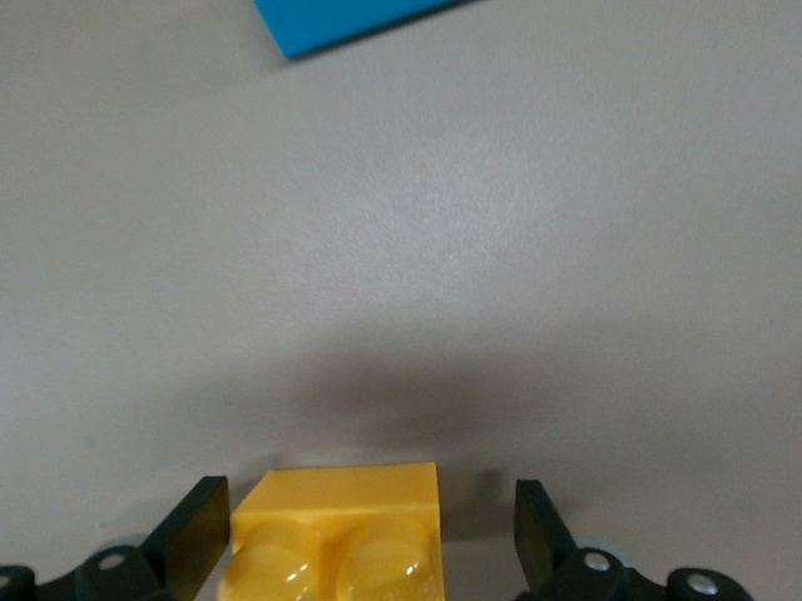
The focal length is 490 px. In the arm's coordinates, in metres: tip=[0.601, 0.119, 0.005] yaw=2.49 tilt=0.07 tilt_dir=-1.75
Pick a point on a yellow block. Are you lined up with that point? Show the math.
Yellow block: at (340, 531)
Where the gripper would land: (374, 489)
Offset right in the picture ≈ -0.008 m
Offset up in the picture ≈ -0.003 m
Picture right, in the arm's axes = (cos(yaw), sin(yaw)) = (cos(2.49), sin(2.49)) = (-0.795, 0.606)
Picture up, in the arm's axes = (-sin(yaw), cos(yaw)) = (-0.606, -0.795)
Move = offset right × picture right + offset up × picture up = -0.008 × (-0.795, 0.606) + (-0.003) × (-0.606, -0.795) = (0.008, -0.002) m
Goal = tip + move = (0.601, 0.119) + (0.008, -0.002) = (0.609, 0.117) m
Length of the move = √(0.008² + (-0.002)²) = 0.008 m
Lined up (within 0.02 m)? 0.008 < 0.02, so yes
